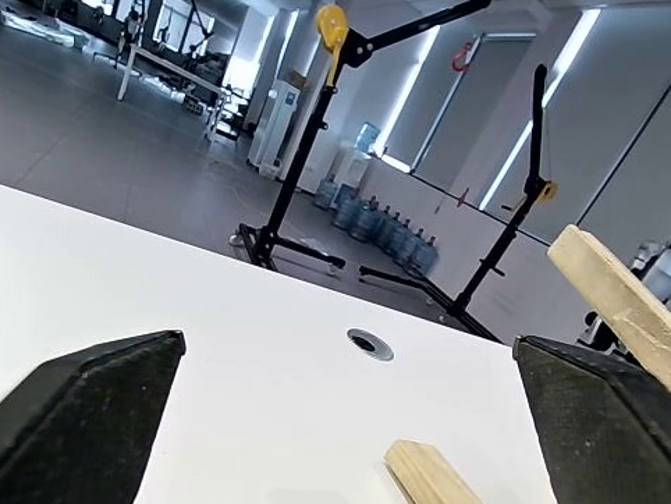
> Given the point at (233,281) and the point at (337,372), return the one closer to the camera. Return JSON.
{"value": "point at (337,372)"}
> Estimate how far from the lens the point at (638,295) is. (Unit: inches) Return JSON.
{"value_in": 6.9}
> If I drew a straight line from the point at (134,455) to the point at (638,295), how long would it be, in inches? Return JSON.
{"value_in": 7.7}
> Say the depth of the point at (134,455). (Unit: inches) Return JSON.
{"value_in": 3.0}
